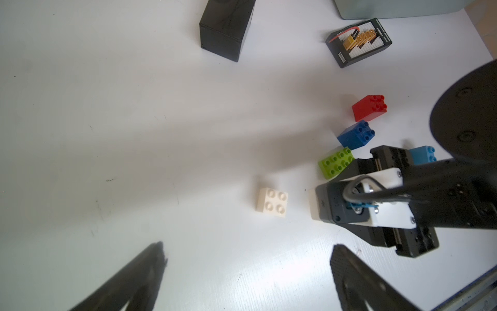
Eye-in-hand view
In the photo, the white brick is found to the right of the gripper.
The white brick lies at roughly 0.227 m from the camera.
